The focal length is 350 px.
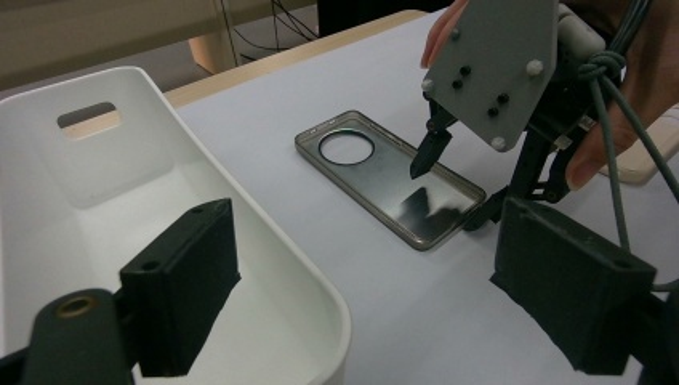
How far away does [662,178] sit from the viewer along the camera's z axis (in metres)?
0.291

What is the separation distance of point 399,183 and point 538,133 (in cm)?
12.1

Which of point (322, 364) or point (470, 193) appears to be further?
point (470, 193)

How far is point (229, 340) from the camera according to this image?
202mm

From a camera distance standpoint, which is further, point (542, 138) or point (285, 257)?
point (542, 138)

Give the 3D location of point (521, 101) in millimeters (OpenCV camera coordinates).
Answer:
(80, -40, 152)

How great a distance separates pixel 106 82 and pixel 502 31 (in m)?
0.269

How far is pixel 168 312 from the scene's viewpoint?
0.215ft

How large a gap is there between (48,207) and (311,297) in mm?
209

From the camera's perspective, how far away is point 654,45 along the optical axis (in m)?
0.169

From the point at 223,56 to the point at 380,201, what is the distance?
5.668ft

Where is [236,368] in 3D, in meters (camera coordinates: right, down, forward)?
(-0.057, 0.097, 0.191)

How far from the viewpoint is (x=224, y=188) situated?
18.0 centimetres

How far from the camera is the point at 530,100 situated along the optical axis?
0.149m

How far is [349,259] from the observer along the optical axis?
244mm

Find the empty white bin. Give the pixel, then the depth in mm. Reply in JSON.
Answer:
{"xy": [87, 199], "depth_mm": 281}

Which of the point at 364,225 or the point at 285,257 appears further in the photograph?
the point at 364,225

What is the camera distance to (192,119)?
388mm

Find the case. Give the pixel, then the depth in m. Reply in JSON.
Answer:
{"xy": [377, 172], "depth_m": 0.310}
